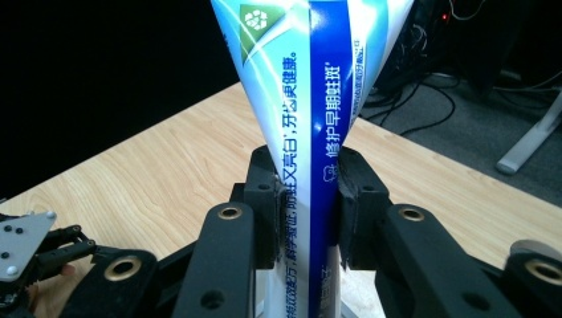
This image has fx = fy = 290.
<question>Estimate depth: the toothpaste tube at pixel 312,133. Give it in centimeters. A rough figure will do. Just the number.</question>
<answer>8</answer>
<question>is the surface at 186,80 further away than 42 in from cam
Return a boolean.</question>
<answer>False</answer>
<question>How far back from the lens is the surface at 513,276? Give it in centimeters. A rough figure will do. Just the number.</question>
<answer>6</answer>
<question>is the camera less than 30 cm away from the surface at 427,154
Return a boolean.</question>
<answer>False</answer>
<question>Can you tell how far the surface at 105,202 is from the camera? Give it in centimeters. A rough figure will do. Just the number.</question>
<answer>40</answer>
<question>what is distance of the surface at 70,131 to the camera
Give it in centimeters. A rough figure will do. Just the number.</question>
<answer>64</answer>
